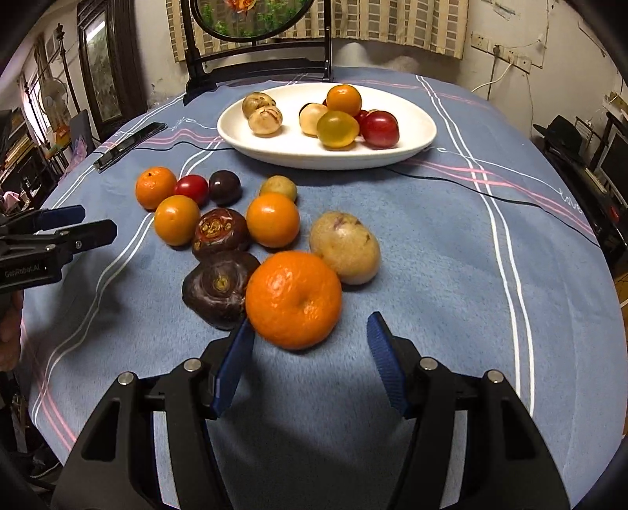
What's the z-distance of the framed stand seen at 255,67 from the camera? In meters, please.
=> around 0.431 m
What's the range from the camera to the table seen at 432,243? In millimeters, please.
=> around 155 mm
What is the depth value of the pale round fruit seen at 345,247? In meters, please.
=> around 0.113 m
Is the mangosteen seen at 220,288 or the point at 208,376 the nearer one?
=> the point at 208,376
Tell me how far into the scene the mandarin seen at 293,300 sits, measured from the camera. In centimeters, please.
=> around 9.7 cm
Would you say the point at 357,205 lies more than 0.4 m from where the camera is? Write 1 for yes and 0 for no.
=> 0
